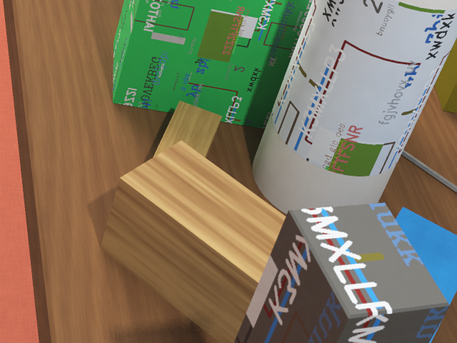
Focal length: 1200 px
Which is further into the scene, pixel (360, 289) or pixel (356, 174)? pixel (356, 174)
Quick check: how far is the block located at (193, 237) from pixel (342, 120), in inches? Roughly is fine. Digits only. 4
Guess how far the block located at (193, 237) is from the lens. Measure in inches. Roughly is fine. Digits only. 22
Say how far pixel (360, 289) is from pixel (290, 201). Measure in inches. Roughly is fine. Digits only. 11
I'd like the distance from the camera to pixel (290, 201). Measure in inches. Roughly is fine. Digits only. 26
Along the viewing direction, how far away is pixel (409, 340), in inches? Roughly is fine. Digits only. 15
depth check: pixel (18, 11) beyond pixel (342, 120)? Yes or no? Yes
